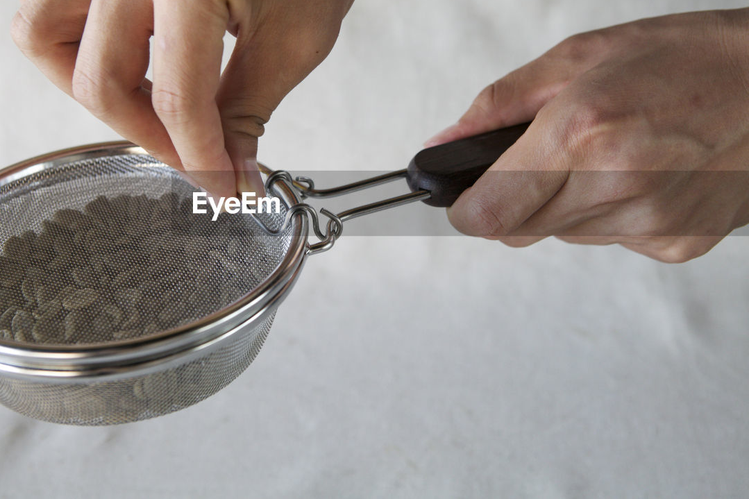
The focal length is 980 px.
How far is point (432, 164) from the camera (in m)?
0.352
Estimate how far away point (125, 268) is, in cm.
34.9
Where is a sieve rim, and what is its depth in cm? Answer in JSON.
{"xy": [97, 350], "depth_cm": 28.5}
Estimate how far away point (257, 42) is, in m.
0.302
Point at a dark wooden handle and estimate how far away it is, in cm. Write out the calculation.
Pixel: (459, 164)
Endpoints: (411, 189), (529, 125)
Span in the image = sqrt((529 - 411)^2 + (189 - 125)^2) = 134 px
True span: about 4.8 cm
Distance from the camera = focal length * true span / span in the image = 980 * 4.8 / 134 = 35.1 cm
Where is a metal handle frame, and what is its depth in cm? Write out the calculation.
Pixel: (332, 217)
Endpoints: (254, 216), (430, 192)
Span in the image = sqrt((430 - 254)^2 + (216 - 192)^2) = 178 px
True span: about 6.1 cm
Distance from the camera = focal length * true span / span in the image = 980 * 6.1 / 178 = 33.6 cm
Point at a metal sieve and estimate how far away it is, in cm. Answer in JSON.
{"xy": [125, 277], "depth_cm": 34.5}
